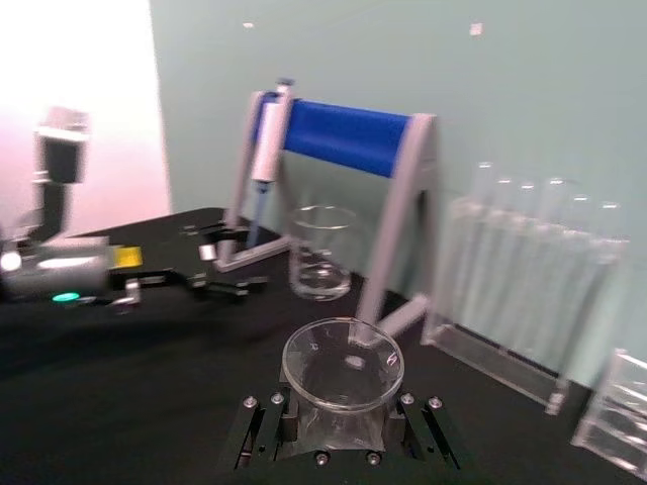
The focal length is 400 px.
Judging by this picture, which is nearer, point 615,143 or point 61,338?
point 615,143

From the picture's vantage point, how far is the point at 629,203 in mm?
369

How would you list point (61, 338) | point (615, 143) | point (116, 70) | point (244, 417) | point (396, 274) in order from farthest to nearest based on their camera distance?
point (116, 70) > point (396, 274) > point (61, 338) > point (615, 143) > point (244, 417)

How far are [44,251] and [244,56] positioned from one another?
50.6 cm

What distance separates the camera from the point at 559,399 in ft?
1.307

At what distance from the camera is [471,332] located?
1.693 ft

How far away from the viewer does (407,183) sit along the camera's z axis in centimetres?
41.0

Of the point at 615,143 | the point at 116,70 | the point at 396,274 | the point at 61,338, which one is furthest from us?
the point at 116,70

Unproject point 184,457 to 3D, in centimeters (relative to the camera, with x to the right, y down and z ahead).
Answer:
(-11.6, 18.2, 33.5)

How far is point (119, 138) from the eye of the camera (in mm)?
959

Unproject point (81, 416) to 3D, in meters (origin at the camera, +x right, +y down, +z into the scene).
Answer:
(-0.222, 0.161, 0.366)

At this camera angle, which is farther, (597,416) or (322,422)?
(597,416)

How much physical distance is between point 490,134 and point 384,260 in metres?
0.185

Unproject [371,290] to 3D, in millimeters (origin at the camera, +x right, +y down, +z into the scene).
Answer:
(56, 53, 445)

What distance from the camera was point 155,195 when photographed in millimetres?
1074

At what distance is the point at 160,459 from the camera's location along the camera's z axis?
0.332 meters

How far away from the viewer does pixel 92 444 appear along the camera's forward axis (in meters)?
0.341

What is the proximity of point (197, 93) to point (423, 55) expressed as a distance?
54.9 centimetres

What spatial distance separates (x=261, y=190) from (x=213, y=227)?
0.119 meters

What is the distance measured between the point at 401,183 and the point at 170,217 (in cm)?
54.1

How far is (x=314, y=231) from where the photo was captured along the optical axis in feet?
1.700

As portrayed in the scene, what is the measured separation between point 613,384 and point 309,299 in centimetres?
35.9

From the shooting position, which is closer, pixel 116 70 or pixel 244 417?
pixel 244 417
